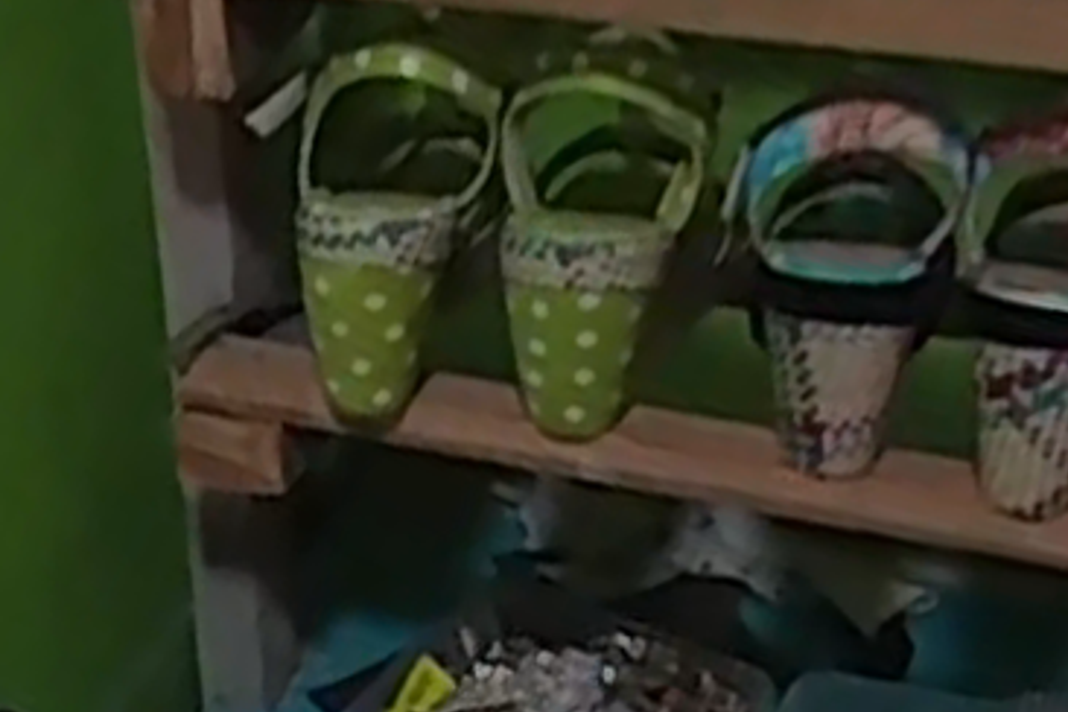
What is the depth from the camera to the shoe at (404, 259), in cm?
80.9
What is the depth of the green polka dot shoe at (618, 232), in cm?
77.4
